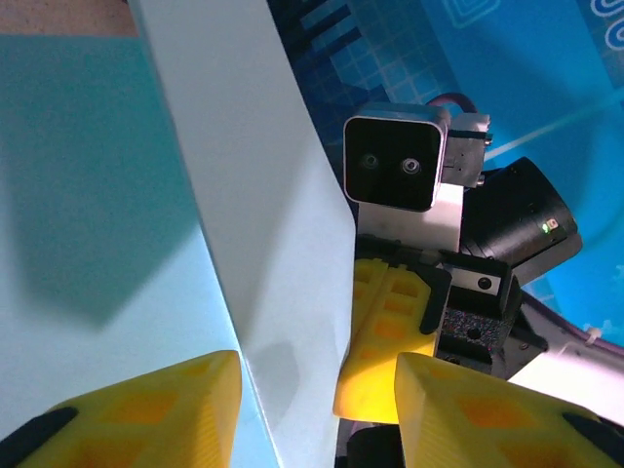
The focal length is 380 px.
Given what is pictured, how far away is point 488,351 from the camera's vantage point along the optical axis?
174 millimetres

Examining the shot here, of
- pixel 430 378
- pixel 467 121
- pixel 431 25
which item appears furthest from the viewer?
pixel 431 25

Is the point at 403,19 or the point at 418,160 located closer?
the point at 418,160

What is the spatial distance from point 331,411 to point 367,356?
0.070 ft

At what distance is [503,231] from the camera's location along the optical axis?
224 mm

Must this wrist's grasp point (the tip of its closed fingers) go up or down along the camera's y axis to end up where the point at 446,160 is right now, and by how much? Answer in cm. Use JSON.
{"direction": "up", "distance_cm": 6.6}

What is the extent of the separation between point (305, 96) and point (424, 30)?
232 millimetres

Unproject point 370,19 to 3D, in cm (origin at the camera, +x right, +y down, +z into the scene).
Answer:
(10.3, -37.5, 65.9)

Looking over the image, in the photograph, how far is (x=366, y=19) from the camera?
26.01 inches

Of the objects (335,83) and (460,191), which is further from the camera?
(335,83)

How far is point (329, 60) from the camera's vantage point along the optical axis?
689 millimetres

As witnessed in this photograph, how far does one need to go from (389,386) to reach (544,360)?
0.234m

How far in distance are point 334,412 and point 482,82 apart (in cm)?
61.5

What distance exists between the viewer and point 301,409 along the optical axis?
4.19 inches

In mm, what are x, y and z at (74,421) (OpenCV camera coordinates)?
(-39, 31, 61)

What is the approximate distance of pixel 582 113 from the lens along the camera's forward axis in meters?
0.550

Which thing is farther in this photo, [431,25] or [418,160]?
[431,25]

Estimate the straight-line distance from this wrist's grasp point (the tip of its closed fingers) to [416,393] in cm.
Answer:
2.4

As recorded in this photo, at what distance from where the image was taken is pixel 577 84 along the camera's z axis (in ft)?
1.795

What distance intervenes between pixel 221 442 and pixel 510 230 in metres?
0.202

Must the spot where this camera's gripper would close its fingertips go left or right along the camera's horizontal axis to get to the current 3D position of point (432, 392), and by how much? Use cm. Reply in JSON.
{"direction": "right", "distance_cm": 2.2}

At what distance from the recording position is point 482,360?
0.174m

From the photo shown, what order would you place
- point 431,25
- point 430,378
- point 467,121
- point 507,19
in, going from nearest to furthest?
point 430,378, point 467,121, point 507,19, point 431,25

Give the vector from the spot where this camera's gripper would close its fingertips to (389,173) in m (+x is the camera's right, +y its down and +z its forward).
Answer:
(0.033, -0.061, 0.075)

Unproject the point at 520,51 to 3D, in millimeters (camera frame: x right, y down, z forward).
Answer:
(314, -275, 566)

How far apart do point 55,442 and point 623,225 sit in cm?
70.8

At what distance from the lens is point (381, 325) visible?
5.17 inches
